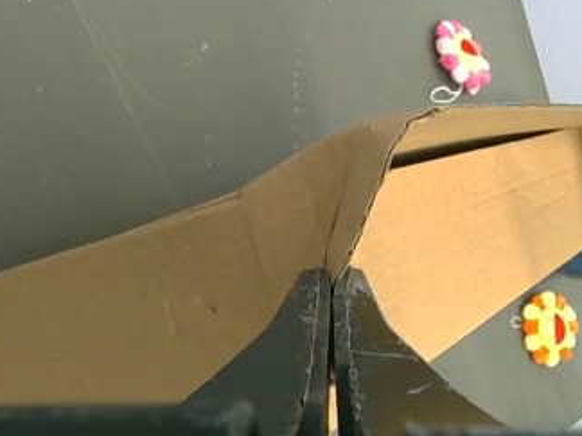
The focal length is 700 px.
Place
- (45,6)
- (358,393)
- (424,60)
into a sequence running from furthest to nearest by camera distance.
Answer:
(424,60) > (45,6) > (358,393)

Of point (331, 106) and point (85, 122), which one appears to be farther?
point (331, 106)

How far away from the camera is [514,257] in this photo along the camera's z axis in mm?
270

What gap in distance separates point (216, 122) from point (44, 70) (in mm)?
110

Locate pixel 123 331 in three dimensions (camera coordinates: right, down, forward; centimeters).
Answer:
(-4.6, 3.1, 19.9)

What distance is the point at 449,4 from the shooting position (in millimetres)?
666

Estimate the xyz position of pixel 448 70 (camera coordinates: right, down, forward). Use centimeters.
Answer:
(14.2, -13.3, 62.4)

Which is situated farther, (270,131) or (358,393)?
(270,131)

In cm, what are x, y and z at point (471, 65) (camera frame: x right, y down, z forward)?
(16.6, -14.0, 63.1)

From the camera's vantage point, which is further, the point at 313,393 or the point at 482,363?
the point at 482,363

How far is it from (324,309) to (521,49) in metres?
0.710

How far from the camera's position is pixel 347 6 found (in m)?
0.555

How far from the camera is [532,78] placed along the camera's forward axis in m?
0.756

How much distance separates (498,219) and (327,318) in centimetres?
16.3

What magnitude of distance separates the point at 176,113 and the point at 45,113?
0.268ft

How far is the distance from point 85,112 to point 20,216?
2.71 inches

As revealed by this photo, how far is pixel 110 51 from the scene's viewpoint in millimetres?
400

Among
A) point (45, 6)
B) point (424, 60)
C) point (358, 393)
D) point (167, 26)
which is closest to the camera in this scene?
point (358, 393)

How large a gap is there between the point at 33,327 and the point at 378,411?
0.181 m

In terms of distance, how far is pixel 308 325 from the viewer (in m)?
0.109

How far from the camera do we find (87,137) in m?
0.380

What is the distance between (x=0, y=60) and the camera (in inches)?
13.98

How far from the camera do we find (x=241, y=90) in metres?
0.461
